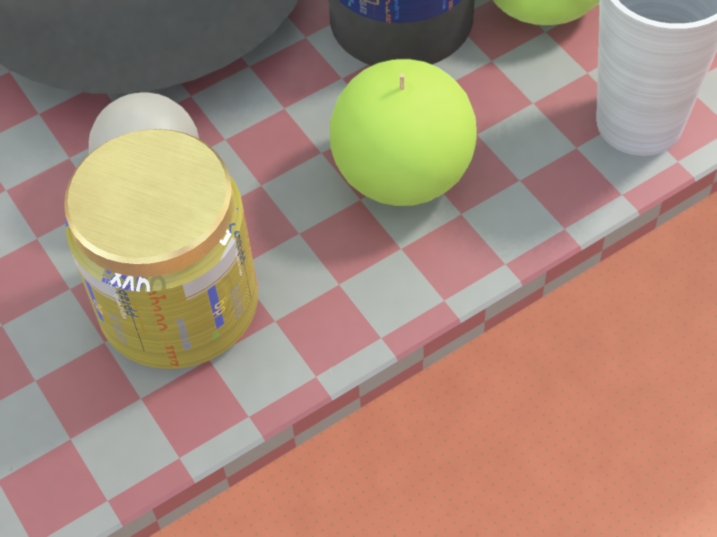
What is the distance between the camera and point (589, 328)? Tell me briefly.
Around 1458mm.
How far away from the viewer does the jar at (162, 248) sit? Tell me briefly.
608mm or so.
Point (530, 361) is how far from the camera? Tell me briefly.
1439mm, roughly.
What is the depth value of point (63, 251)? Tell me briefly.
About 732mm from the camera.
